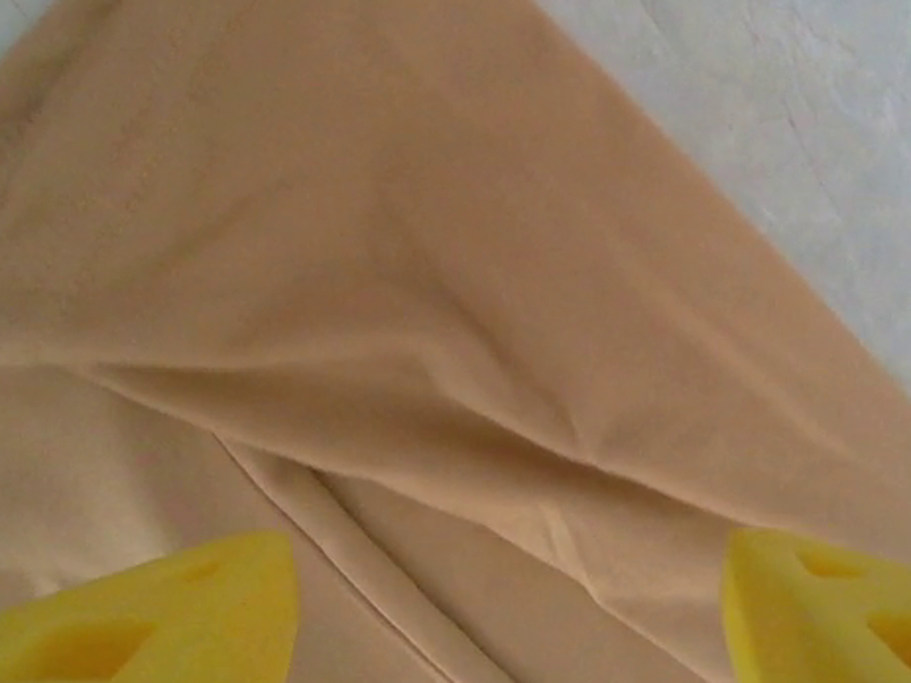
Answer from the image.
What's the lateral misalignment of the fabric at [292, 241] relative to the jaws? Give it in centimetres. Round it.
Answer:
Probably 4 cm to the left.
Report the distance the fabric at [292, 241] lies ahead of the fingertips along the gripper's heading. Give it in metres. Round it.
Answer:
About 0.07 m along the axis.
